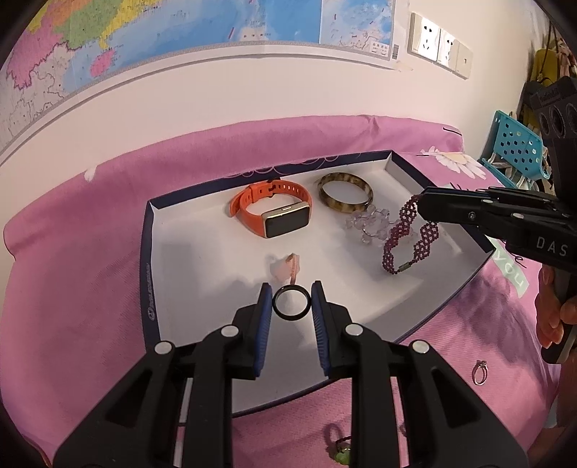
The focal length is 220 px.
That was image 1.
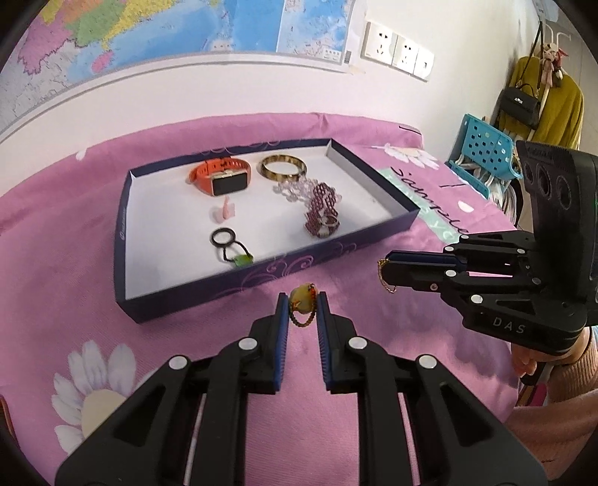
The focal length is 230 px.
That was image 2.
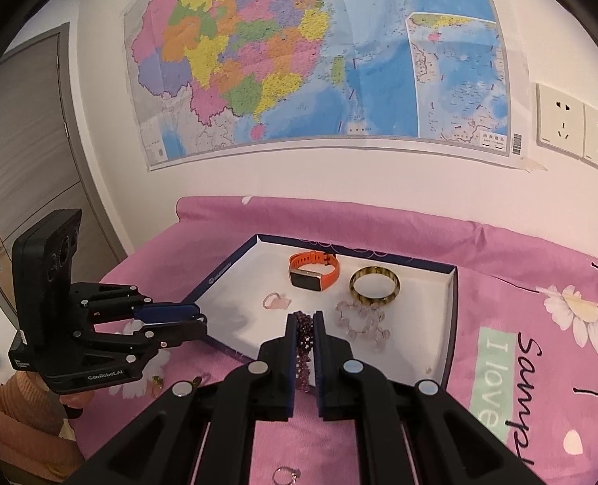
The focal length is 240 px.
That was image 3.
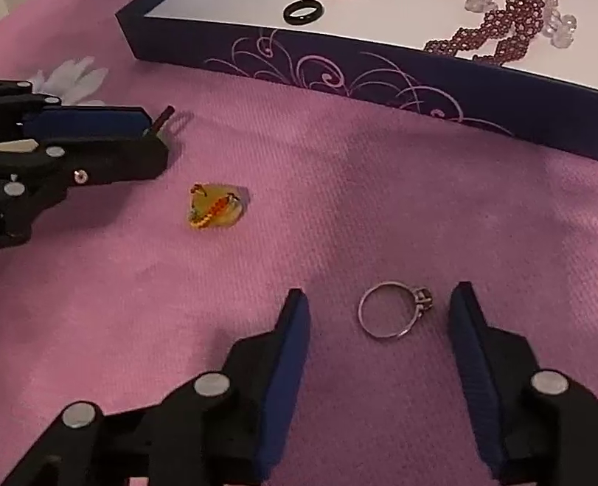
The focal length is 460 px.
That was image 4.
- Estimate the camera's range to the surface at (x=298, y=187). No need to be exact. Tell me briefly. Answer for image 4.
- Maybe 16 cm.
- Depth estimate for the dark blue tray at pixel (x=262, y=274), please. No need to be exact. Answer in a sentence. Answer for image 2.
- The camera is 16 cm from the dark blue tray at pixel (x=262, y=274).
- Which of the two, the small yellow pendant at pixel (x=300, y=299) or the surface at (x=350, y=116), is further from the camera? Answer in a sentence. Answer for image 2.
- The surface at (x=350, y=116) is more distant.
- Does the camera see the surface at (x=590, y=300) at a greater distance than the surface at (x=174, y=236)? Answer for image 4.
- No.
